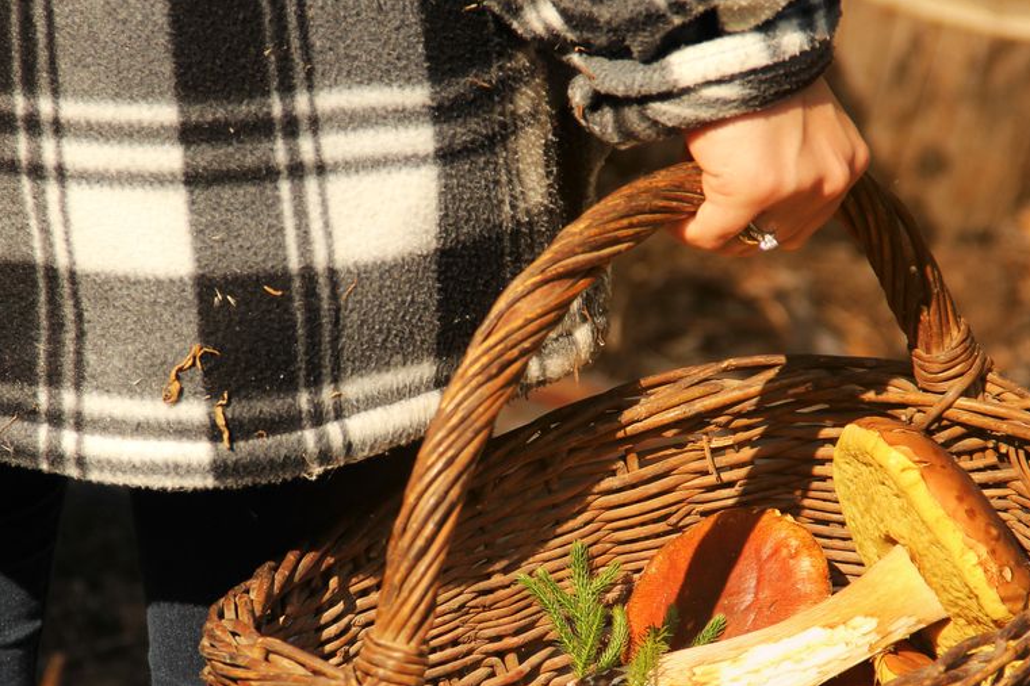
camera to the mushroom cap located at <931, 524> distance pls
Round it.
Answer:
103 cm
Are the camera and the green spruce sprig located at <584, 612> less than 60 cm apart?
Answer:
nope
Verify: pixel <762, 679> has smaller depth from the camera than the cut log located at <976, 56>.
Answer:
yep
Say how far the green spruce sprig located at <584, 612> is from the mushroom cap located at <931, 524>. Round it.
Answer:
17 cm
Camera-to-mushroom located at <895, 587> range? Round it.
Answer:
109 cm
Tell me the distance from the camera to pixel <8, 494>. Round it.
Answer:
102 cm
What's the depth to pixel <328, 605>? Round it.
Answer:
109 cm
